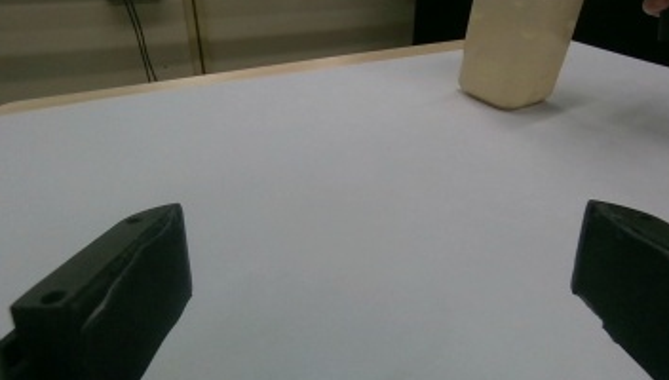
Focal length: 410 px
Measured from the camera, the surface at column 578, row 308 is 0.209 metres away.
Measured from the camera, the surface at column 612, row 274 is 0.080 metres away.
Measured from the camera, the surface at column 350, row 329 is 0.196 metres away.
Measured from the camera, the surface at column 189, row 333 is 0.192 metres away.
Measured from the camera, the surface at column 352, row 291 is 0.215 metres away.
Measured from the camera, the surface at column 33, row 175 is 0.295 metres away.
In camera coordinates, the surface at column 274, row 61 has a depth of 1.645 metres.
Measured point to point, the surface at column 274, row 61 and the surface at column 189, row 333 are 1.573 metres apart.
